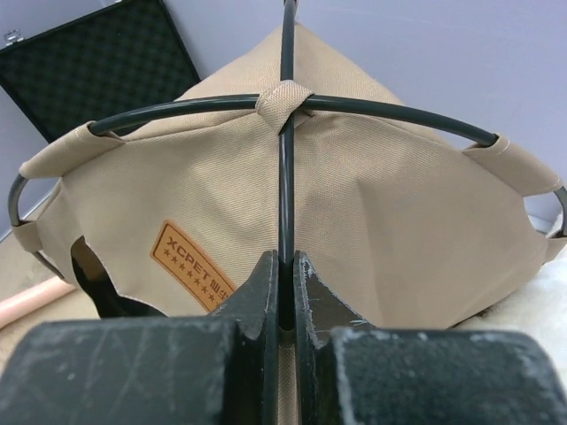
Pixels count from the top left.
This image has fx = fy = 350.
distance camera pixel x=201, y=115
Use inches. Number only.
6.2
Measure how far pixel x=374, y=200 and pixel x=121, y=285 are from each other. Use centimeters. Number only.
16.2
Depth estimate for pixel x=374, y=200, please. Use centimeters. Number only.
16.1
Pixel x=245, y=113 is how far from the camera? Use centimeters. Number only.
14.9
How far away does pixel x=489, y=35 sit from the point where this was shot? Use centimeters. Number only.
37.0
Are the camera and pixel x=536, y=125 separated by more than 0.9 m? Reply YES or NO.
NO
